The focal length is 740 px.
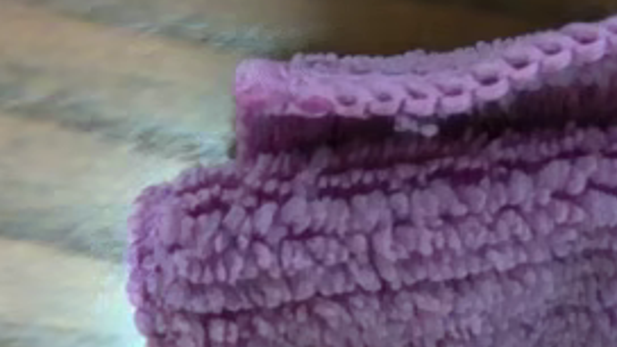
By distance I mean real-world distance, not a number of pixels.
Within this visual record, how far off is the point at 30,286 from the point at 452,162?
0.058 meters

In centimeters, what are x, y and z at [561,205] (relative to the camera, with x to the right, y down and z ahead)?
(2.5, 0.3, 6.9)

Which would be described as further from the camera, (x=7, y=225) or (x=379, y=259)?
(x=7, y=225)

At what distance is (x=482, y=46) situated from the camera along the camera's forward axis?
74mm

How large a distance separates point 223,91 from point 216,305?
2.5 centimetres

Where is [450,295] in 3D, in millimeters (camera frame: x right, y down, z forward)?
(14, 12, 73)

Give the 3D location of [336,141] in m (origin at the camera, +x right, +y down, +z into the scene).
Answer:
(0.003, -0.003, 0.078)

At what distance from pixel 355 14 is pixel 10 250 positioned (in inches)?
2.08

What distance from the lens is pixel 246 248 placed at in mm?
76

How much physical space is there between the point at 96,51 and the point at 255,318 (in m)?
0.036

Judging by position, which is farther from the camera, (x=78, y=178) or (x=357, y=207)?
(x=78, y=178)

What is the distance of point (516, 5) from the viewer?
7.8 cm

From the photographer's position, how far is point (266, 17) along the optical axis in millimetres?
85

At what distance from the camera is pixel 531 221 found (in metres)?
0.070

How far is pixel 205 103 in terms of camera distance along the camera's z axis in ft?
0.292

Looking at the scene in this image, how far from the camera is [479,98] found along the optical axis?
7.3 centimetres

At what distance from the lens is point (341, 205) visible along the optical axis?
0.245ft

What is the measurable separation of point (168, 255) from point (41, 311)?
0.103 feet

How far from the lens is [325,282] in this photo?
75 millimetres

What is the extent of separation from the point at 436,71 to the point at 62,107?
0.149ft
